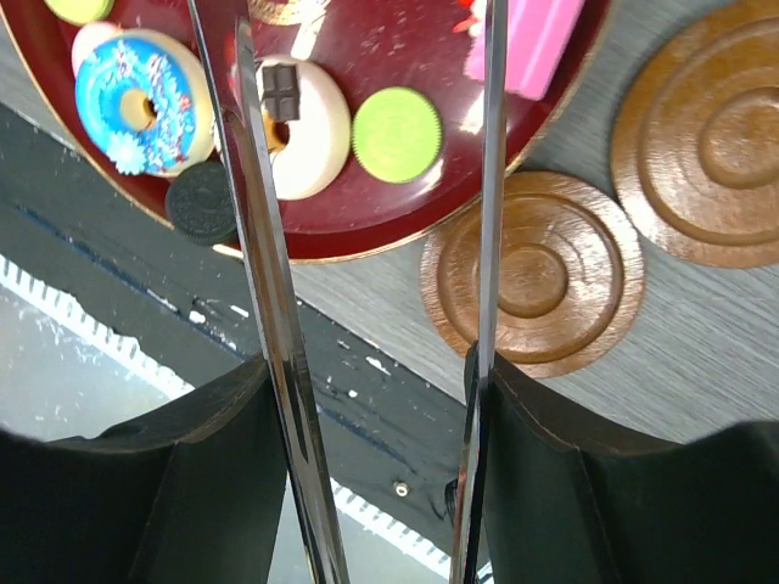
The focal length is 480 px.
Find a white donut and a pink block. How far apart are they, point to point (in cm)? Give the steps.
White donut: at (312, 158), depth ~ 22.1 cm
Pink block: at (542, 24), depth ~ 18.2 cm
Gap across the image ~ 10.3 cm
Depth gap = 22.1 - 18.2 = 3.9 cm
Distance = sqrt(gap across the image**2 + depth gap**2) = sqrt(10.3**2 + 3.9**2) = 11.0 cm
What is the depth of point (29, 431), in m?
0.392
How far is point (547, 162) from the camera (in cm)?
22.6
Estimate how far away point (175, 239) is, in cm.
29.5
